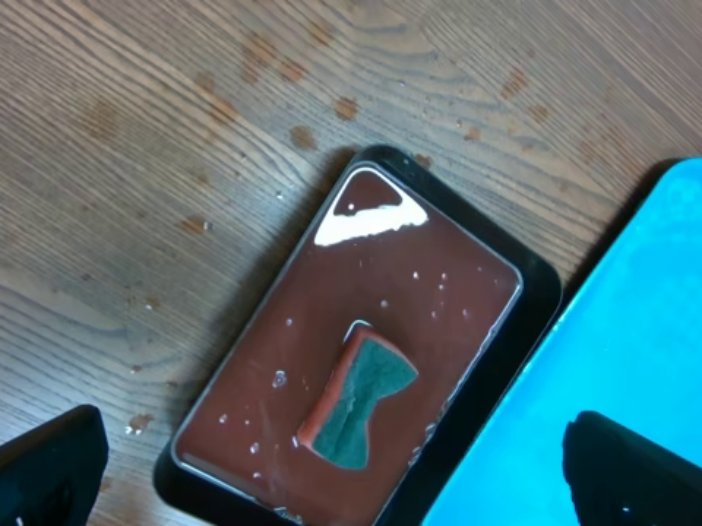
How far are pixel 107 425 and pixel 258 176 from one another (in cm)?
19.8

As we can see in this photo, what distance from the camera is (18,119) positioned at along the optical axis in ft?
0.927

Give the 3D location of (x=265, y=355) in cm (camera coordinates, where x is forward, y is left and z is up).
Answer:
(33.5, 6.1, -6.6)

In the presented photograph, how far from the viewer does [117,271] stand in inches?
12.09

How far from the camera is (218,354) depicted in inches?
12.98

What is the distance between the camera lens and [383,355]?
0.348 meters

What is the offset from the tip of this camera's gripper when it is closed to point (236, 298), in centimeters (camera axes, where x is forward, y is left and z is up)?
(23.4, 7.6, 0.9)

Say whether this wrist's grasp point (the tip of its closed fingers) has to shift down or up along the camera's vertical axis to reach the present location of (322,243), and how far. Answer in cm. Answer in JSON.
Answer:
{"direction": "up", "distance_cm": 4.8}

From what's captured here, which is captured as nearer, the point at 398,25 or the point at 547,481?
the point at 398,25

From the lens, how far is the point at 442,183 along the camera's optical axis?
35.2cm

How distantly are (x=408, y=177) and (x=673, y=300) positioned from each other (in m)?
0.272

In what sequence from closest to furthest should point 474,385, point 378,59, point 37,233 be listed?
point 37,233
point 378,59
point 474,385

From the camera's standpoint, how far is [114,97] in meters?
0.295

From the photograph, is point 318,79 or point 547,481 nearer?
point 318,79

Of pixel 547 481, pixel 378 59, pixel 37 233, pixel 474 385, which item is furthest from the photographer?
pixel 547 481

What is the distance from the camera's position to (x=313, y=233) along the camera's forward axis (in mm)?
334

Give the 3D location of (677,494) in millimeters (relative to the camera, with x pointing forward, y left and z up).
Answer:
(67, -45, -32)

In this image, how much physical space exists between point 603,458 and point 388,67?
309mm

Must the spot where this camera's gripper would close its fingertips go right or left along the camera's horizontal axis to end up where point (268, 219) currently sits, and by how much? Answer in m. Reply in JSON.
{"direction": "left", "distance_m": 0.054}

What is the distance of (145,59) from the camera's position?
0.978ft

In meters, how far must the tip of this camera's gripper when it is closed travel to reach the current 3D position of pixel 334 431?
0.265

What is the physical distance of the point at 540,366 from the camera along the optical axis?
15.58 inches

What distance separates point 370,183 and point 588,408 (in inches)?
10.80

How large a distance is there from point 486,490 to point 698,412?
0.221 meters

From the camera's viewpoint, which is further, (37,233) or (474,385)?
(474,385)

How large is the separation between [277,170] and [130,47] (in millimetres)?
119

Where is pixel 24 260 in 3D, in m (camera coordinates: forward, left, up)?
(0.292, 0.207, 0.001)
